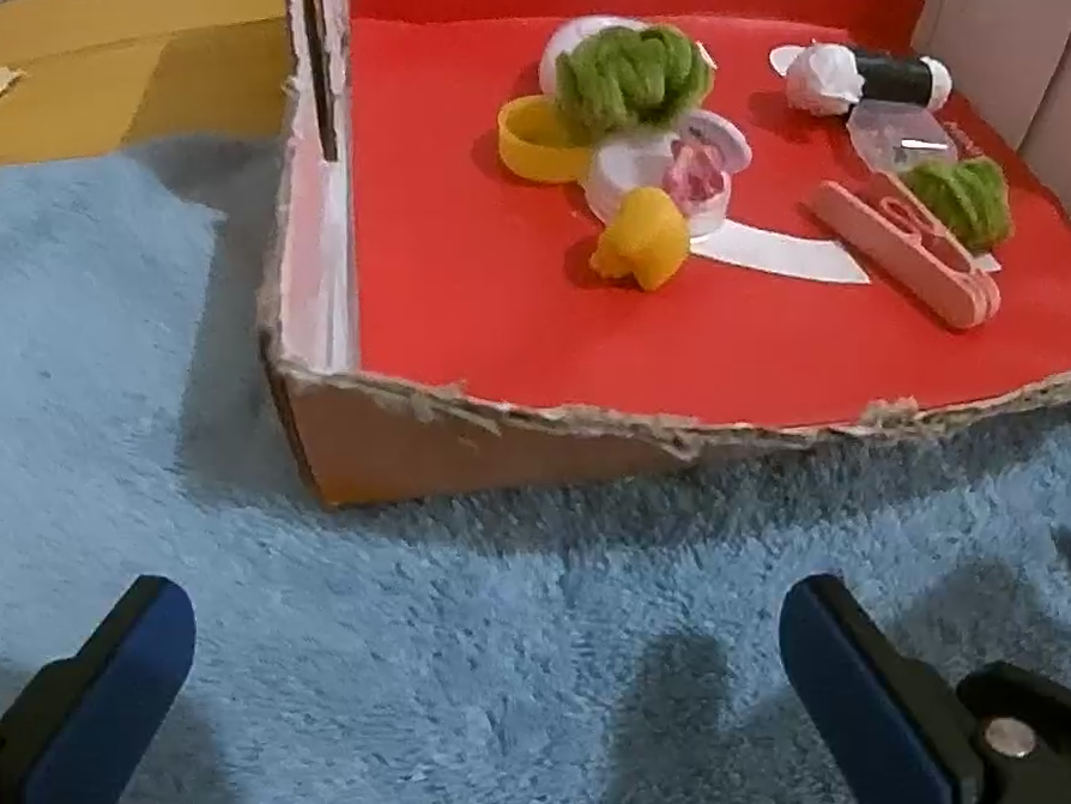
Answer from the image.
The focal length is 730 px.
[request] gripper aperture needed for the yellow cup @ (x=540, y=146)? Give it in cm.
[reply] 2.1 centimeters.
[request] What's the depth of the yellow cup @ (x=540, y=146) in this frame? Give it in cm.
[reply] 20.3 centimeters.
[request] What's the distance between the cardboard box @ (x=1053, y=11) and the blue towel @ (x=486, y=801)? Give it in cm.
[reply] 31.7 centimeters.
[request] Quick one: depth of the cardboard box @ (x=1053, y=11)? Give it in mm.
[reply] 193 millimeters.
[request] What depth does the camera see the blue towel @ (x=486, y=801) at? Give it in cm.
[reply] 10.7 centimeters.
